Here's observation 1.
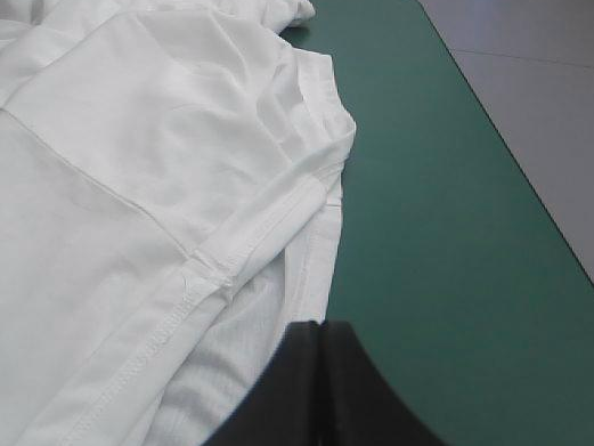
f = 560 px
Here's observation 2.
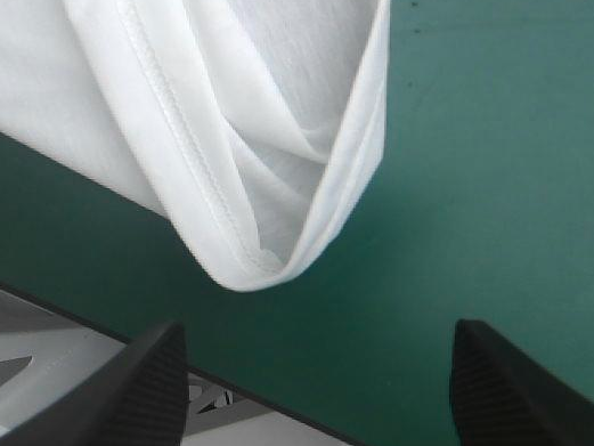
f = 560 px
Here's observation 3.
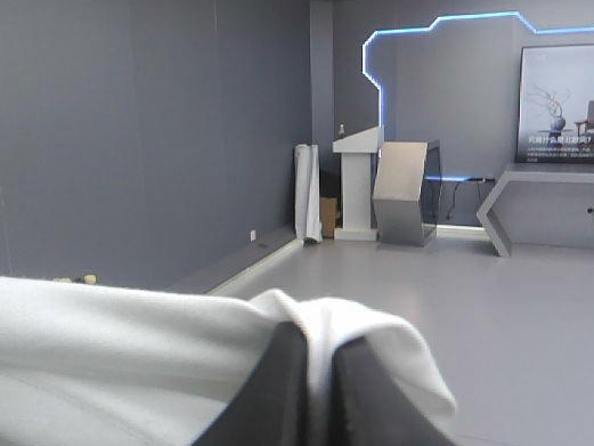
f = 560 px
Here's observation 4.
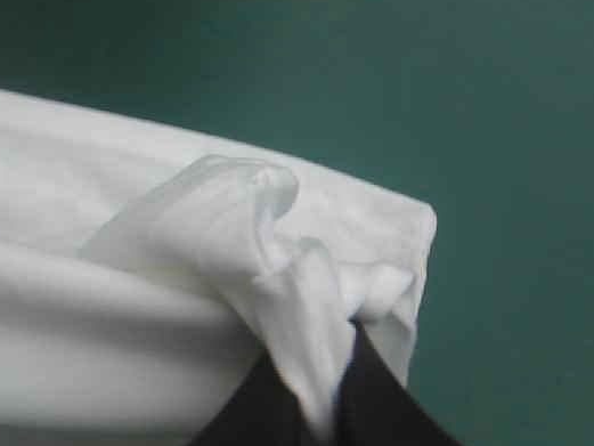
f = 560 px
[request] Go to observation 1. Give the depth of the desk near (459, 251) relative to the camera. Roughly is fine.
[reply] 37 cm
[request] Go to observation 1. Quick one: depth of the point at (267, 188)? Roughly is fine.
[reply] 35 cm
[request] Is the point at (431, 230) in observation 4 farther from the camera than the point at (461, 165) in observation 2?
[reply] Yep
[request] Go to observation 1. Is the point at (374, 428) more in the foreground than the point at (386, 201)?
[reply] Yep
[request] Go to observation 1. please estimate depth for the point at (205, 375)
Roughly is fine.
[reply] 27 cm
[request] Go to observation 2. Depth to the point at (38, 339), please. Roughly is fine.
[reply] 22 cm
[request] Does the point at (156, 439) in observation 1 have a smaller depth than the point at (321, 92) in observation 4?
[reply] Yep
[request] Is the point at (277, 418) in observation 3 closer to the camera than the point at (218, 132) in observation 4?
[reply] Yep
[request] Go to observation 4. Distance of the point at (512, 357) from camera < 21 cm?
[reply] Nope
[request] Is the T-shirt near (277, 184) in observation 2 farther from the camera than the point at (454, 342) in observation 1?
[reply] Nope
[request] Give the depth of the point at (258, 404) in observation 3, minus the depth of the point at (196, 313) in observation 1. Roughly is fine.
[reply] -19 cm
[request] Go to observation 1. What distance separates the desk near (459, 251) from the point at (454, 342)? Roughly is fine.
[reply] 8 cm
